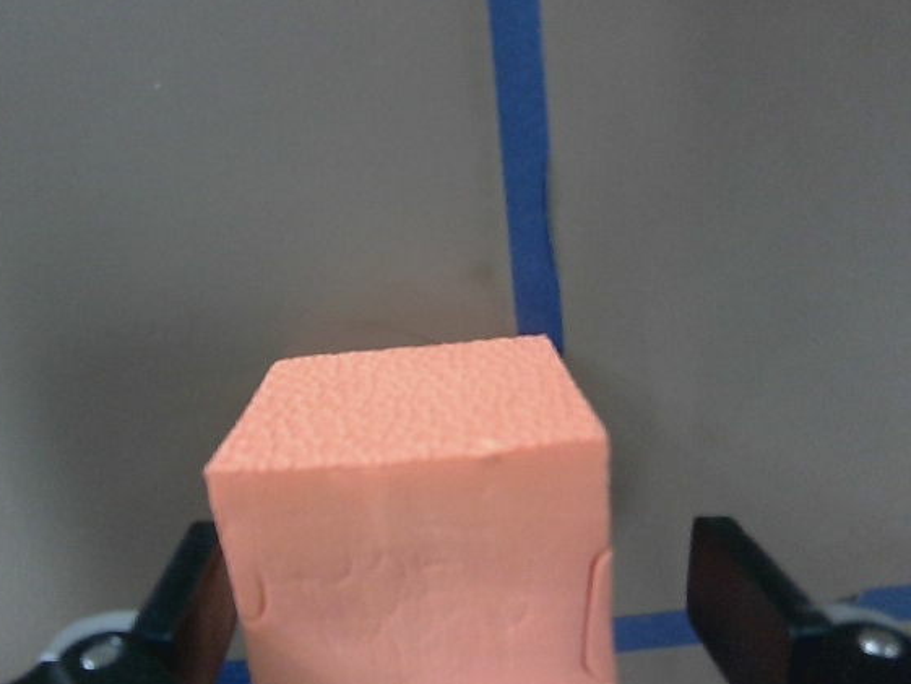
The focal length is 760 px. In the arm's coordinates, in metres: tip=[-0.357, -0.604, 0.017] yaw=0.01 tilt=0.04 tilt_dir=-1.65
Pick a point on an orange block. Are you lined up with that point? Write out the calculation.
Orange block: pixel (411, 496)
Where the gripper would land: (459, 539)
Error right in the picture ≈ -0.009 m
Error up in the picture ≈ 0.028 m
Picture right, in the arm's axes = (cos(yaw), sin(yaw)) = (cos(0.01), sin(0.01)) = (1.000, 0.010)
Picture up, in the arm's axes = (-sin(yaw), cos(yaw)) = (-0.010, 1.000)
Move = error right · picture right + error up · picture up = -0.009 · (1.000, 0.010) + 0.028 · (-0.010, 1.000) = (-0.009, 0.028) m
Goal = tip + move = (-0.357, -0.604) + (-0.009, 0.028) = (-0.366, -0.576) m
Length of the move = √((-0.009)² + 0.028²) = 0.029 m
Lined up (within 0.02 m)? 0.029 ≥ 0.02, so no
